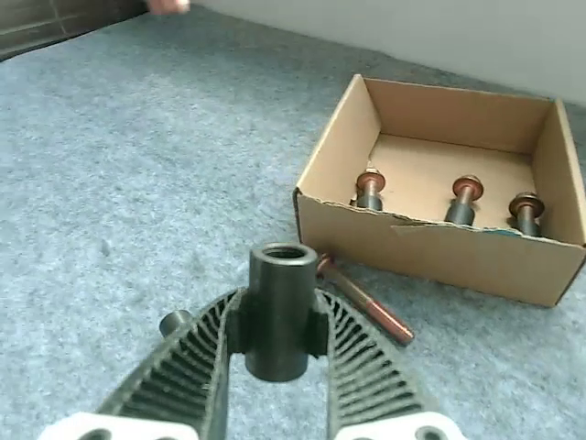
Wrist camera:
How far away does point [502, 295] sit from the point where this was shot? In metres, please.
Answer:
0.238 m.
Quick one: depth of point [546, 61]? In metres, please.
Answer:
0.395 m.
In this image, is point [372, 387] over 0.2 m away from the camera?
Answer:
No.
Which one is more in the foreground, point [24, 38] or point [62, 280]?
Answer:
Point [62, 280].
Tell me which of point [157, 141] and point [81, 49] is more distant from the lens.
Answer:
Point [81, 49].
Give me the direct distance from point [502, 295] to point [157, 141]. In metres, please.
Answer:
0.308 m.
